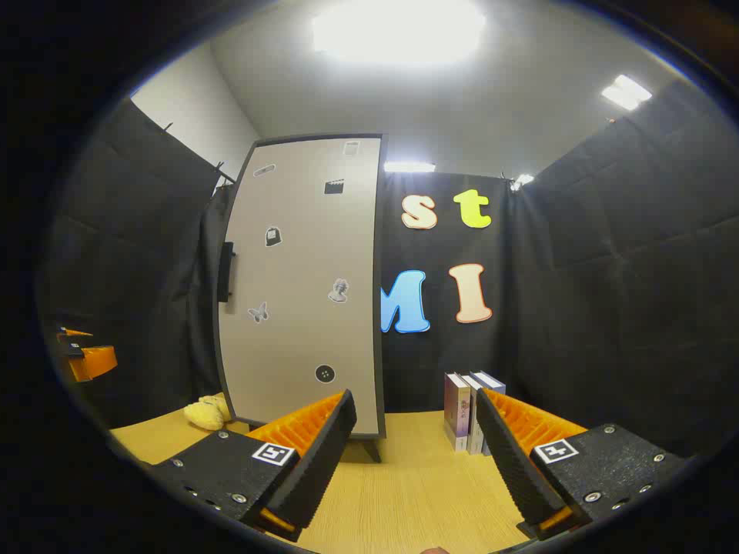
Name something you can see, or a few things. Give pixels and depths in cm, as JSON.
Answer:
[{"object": "handle", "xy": [226, 271], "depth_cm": 48.8}]

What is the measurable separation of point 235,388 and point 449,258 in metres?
1.118

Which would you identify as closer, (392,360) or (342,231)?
(342,231)

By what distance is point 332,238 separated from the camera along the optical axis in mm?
520

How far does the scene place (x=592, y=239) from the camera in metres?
0.598

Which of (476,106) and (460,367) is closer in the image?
(460,367)

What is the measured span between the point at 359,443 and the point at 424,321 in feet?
2.372

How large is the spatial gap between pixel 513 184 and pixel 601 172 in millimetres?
652

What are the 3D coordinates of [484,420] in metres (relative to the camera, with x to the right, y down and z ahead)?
(0.066, 0.102, 0.115)

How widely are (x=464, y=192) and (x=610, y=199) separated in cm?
81.7

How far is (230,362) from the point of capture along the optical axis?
48.5 centimetres

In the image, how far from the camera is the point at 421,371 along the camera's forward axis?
1.062 meters

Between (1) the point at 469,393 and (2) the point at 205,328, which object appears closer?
(1) the point at 469,393

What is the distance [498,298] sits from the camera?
1.018 meters

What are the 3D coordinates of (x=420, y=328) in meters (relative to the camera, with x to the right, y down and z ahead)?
(0.234, 0.272, 1.108)

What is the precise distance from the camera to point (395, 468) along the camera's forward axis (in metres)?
0.434

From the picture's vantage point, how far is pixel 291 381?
478 millimetres

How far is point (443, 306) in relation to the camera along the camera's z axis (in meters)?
1.134
